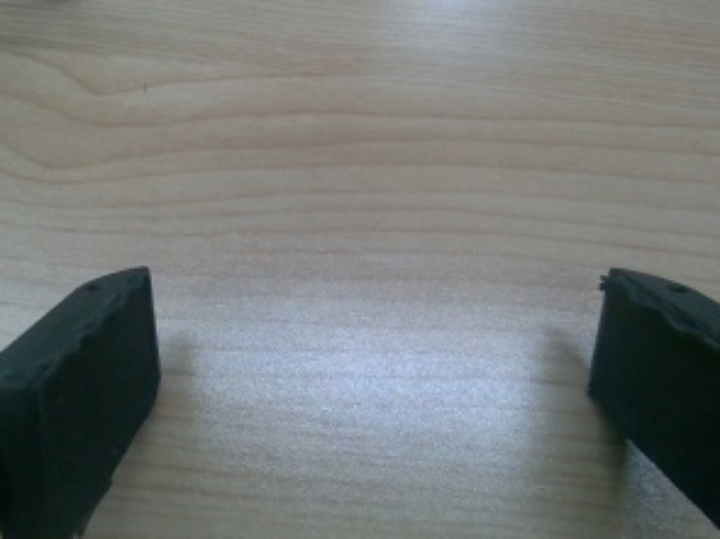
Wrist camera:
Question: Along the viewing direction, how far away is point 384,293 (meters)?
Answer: Somewhere near 0.113m.

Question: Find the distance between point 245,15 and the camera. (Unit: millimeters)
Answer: About 151mm from the camera.

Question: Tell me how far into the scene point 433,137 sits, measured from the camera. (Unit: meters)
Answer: 0.133m, roughly.

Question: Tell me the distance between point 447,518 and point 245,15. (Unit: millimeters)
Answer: About 139mm.

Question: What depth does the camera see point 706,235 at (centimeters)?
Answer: Depth: 12.5cm.

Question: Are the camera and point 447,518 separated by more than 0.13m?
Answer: no

